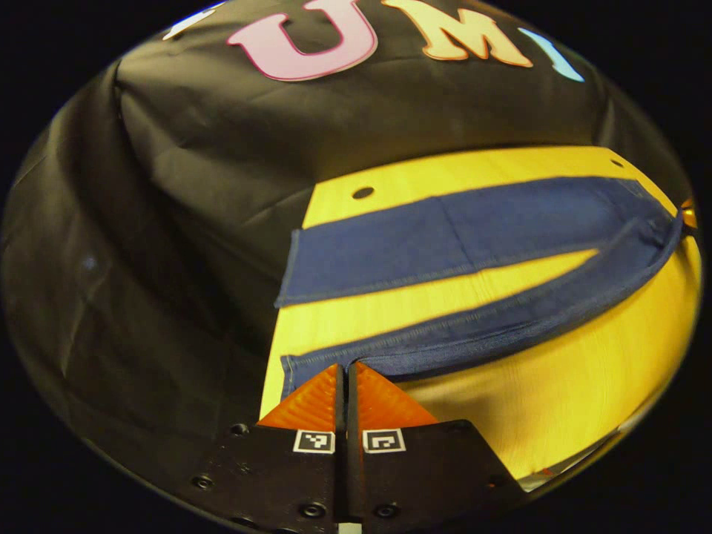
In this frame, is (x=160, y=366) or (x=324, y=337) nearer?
(x=324, y=337)

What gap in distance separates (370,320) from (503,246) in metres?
0.215

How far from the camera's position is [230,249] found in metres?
0.785

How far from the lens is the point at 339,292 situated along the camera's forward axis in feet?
1.076

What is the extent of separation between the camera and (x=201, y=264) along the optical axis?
0.691m

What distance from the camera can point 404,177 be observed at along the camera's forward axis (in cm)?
49.6

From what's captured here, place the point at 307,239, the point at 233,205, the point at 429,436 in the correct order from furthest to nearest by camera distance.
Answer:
1. the point at 233,205
2. the point at 307,239
3. the point at 429,436

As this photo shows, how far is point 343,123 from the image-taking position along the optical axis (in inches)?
19.06

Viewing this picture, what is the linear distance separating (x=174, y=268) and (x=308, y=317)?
1.823ft

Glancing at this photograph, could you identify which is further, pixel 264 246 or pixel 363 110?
pixel 264 246

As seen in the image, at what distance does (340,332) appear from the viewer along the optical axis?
0.933 ft

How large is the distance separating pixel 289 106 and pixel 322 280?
0.503 metres

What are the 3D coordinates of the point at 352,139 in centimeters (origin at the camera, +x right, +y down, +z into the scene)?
(-0.6, -36.2, 51.6)

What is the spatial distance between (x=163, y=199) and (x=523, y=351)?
103.9 centimetres

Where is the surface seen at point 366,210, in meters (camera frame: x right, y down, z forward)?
(0.020, -0.125, 0.448)

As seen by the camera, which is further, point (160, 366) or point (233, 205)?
point (233, 205)

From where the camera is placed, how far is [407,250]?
0.339 meters

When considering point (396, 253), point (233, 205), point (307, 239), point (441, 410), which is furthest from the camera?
point (233, 205)

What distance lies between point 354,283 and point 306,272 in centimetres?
9.1

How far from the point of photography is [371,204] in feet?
1.495

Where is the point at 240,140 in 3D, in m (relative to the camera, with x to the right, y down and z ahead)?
(-0.314, -0.400, 0.512)

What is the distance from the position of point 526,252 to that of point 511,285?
0.069 meters

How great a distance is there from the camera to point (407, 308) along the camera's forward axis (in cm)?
27.7
